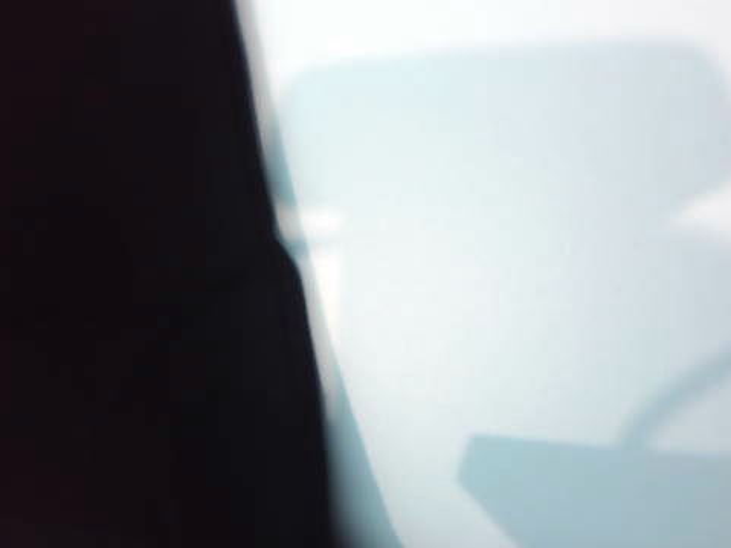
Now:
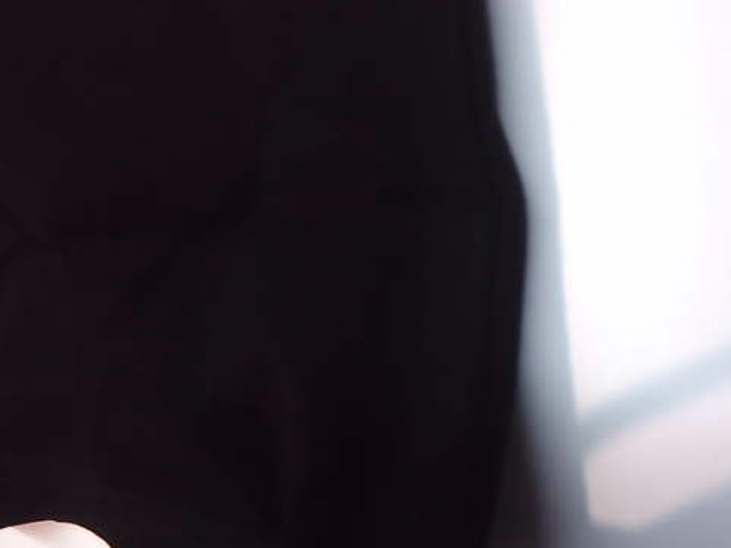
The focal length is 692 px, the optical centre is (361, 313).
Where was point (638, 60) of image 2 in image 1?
[365, 202]
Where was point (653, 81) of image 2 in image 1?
[373, 212]
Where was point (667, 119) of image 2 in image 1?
[382, 231]
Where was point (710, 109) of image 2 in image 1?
[399, 225]
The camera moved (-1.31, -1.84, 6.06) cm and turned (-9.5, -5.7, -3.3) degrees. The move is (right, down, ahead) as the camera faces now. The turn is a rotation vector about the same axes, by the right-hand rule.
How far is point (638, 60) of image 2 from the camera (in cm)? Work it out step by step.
Match in image 1: (365, 202)
Lens distortion: small
With the camera's turn undone = (365, 202) rotated by (9.5, 5.7, 3.3) degrees = (446, 81)
Parallax in x = 446 - 638 = -192 px
Pixels from centre = 446 - 361 = 85 px
Depth = (focal length · move right - pixels from centre · move ahead) / parallax = (692 · (-1.31) - 85 · 6.06) / (-192) = (-906.52 - 515.1) / (-192) = -1421.62 / (-192) = 7.4 cm
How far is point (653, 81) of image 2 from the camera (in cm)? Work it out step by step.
Match in image 1: (373, 212)
Lens distortion: small
With the camera's turn undone = (373, 212) rotated by (9.5, 5.7, 3.3) degrees = (454, 92)
Parallax in x = 454 - 653 = -199 px
Pixels from centre = 454 - 361 = 93 px
Depth = (focal length · move right - pixels from centre · move ahead) / parallax = (692 · (-1.31) - 93 · 6.06) / (-199) = (-906.52 - 563.58) / (-199) = -1470.1 / (-199) = 7.4 cm
